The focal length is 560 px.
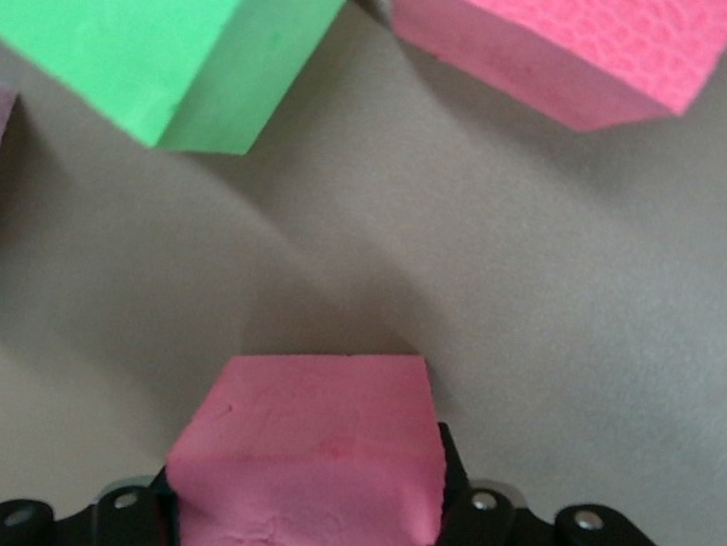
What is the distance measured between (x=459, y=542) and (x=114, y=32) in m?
0.112

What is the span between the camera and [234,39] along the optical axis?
0.350 feet

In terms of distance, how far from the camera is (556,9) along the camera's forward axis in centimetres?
9.4

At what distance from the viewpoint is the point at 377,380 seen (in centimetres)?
15.2

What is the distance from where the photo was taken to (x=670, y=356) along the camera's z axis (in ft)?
0.541

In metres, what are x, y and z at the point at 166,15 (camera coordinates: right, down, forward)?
(-0.037, -0.048, 0.100)

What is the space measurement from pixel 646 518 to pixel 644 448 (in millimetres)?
24

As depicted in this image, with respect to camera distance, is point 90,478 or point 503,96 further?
point 90,478

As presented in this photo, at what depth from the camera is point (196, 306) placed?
0.174m

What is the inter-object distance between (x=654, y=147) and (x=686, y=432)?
0.086 m

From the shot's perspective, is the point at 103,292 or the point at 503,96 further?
the point at 103,292

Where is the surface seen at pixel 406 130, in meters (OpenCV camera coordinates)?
(0.012, -0.041, 0.158)

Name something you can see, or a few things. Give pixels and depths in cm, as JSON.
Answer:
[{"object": "small red foam cube", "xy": [306, 475], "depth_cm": 11.5}]

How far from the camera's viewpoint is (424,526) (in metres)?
0.116

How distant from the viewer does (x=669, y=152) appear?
15.3 centimetres

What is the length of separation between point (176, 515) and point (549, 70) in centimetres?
12.4

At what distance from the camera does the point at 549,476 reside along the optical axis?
176mm
